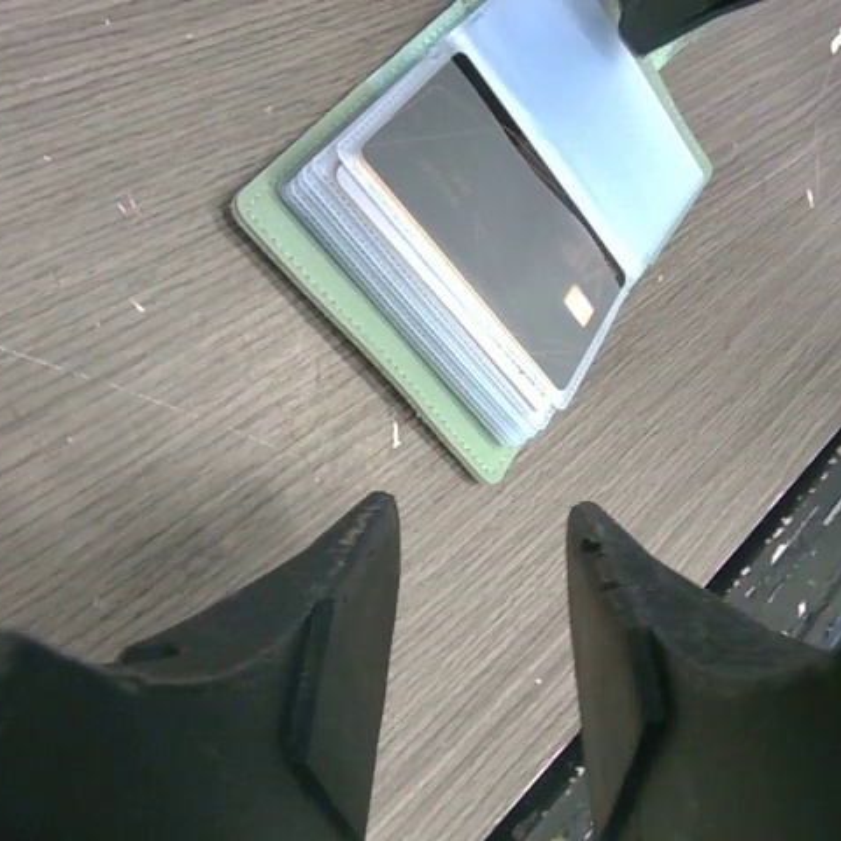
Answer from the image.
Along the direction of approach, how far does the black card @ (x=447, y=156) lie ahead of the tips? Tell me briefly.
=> Along the tool axis, the black card @ (x=447, y=156) sits beyond the tool tip by 10.1 centimeters.
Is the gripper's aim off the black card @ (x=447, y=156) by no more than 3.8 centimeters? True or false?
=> True
